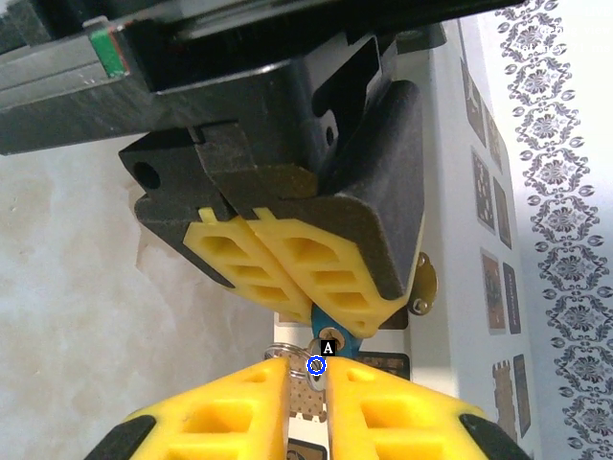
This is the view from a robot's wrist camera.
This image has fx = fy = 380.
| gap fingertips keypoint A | 0.015m |
